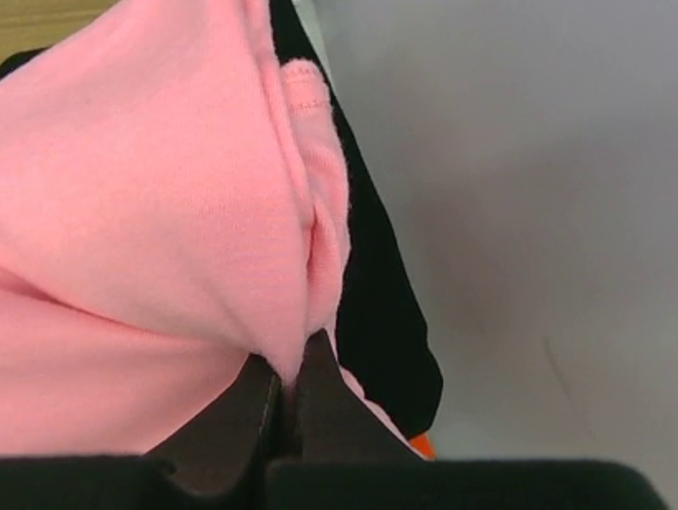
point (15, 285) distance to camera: 14.8 cm
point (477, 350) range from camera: 30.3 cm
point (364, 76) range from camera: 34.6 cm
